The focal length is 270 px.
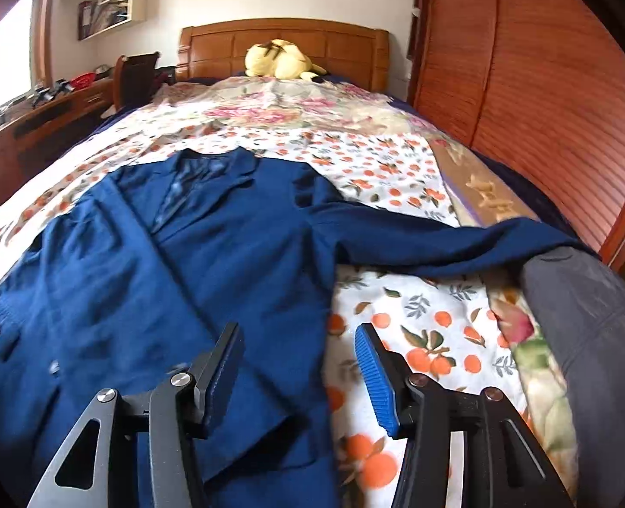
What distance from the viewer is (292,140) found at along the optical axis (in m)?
0.576

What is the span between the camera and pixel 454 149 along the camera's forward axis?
55.0 centimetres

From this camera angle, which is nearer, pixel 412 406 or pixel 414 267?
pixel 412 406

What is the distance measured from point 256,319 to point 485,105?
3.234 feet

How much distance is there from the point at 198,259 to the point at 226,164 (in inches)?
9.52

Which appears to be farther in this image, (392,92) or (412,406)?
(392,92)

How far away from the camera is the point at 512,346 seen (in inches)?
7.76

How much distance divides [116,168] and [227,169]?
0.287 metres

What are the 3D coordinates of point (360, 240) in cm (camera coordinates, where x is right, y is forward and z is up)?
(5.0, 27.6, 1.4)

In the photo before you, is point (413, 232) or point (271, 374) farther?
point (413, 232)

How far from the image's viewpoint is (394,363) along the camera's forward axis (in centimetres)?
8.5

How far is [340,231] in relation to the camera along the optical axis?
282 millimetres

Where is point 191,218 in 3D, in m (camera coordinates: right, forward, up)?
(-0.160, 0.325, 0.048)

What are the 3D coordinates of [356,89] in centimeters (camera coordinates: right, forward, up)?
(26.6, 133.1, 97.2)

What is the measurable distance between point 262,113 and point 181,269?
778 mm

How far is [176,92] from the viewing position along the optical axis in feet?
3.780

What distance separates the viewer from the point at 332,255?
10.60 inches

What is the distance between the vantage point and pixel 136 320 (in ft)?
0.637

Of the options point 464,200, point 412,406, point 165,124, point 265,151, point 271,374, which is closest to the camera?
point 412,406

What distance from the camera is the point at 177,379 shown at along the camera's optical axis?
68 mm

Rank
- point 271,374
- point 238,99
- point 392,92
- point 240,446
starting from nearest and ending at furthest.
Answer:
1. point 240,446
2. point 271,374
3. point 238,99
4. point 392,92

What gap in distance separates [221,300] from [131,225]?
20.0 cm

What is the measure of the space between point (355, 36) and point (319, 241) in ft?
5.828
